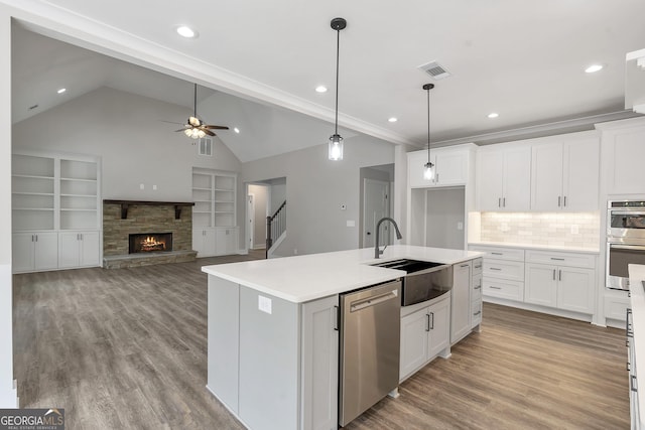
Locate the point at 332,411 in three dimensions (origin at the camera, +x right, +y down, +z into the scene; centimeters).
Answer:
(6, 118, 182)

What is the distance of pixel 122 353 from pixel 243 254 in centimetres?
725

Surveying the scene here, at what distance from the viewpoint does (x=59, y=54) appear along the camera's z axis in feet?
13.2

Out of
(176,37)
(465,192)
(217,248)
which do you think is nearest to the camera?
(176,37)

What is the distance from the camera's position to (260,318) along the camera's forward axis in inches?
72.7

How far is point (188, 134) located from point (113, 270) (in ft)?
12.5

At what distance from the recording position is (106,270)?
23.2 feet

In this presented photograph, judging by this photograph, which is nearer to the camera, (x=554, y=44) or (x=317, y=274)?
(x=317, y=274)

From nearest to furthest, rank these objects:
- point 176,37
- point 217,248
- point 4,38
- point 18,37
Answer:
point 4,38, point 176,37, point 18,37, point 217,248

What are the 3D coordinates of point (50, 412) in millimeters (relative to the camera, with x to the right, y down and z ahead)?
(-1839, 1338, 2045)

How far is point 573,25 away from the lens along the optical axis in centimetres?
229

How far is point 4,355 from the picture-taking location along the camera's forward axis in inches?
76.9

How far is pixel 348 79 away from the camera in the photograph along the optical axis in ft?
10.7

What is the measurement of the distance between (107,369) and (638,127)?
20.2ft

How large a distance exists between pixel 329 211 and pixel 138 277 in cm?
433

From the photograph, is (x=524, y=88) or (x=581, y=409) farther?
(x=524, y=88)

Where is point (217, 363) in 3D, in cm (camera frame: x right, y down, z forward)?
(-79, 111, 226)

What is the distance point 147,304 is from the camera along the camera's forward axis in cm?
447

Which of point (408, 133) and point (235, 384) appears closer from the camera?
point (235, 384)

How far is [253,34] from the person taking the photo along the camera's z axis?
248 centimetres

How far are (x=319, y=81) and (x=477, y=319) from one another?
326 centimetres

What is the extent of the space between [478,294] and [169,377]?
3.28 meters

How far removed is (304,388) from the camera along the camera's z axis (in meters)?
1.65
